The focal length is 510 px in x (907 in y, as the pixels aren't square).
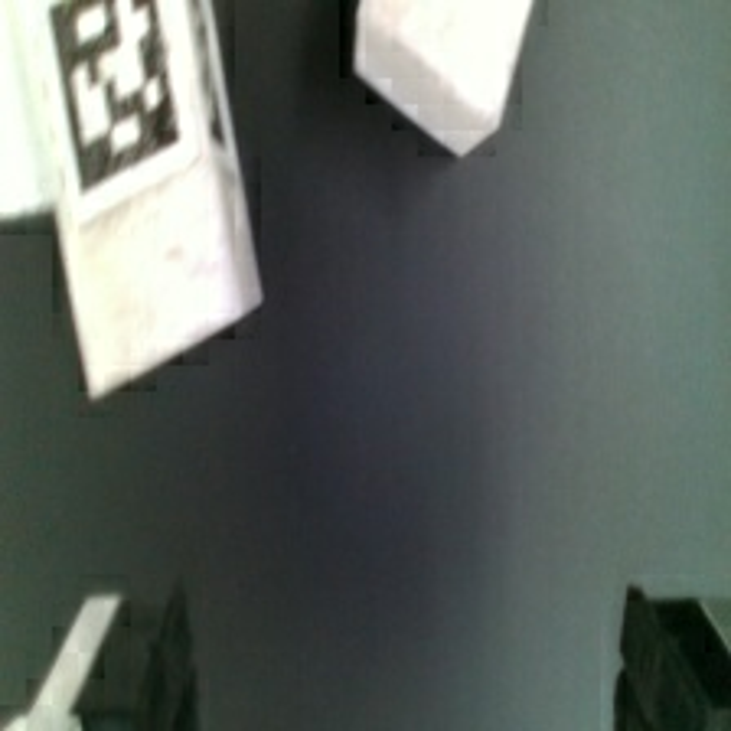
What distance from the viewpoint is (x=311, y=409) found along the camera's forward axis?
0.137m

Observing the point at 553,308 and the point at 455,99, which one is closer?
the point at 455,99

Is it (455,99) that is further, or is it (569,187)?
(569,187)

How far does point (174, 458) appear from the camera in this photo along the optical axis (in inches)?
5.34

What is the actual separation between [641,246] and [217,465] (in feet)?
0.388

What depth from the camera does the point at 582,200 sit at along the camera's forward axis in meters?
0.138

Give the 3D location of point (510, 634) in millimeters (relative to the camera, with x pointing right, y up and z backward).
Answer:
(39, -43, -144)

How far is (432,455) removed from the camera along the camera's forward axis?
140 millimetres

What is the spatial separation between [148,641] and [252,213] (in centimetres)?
7.4

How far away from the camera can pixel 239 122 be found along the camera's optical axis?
131 mm

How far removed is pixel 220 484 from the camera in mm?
137

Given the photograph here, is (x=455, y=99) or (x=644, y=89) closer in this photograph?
(x=455, y=99)

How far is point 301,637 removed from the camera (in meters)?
0.141

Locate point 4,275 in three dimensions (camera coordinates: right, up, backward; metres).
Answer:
(-0.092, 0.012, -0.130)

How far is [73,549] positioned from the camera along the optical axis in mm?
135

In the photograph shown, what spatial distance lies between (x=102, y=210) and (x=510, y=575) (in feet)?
0.368

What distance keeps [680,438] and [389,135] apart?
93 millimetres

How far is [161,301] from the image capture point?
0.336 ft

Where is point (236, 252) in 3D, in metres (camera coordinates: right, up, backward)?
(-0.029, 0.013, -0.110)

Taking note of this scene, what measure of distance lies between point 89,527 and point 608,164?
0.482 feet
